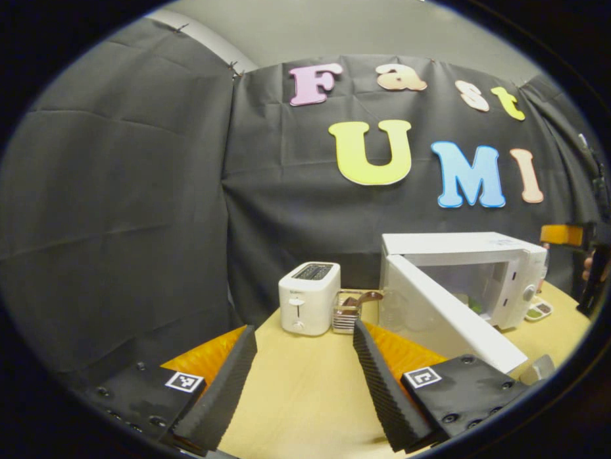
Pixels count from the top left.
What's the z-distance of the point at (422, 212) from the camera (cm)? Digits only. 74.9
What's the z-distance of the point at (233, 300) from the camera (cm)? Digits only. 99.4
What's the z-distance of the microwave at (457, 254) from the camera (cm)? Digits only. 34.8
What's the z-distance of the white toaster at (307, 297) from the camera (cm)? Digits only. 48.4
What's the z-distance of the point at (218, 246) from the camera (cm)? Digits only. 81.9
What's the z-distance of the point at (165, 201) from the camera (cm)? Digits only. 59.1
